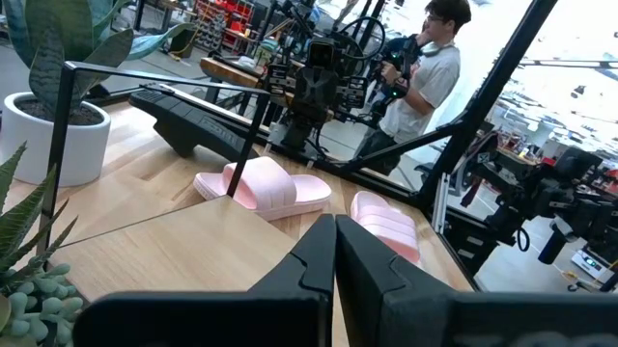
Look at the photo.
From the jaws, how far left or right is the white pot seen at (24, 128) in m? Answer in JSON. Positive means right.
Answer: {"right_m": -0.299}
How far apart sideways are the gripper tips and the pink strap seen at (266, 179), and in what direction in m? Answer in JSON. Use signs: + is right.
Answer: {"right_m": -0.077}
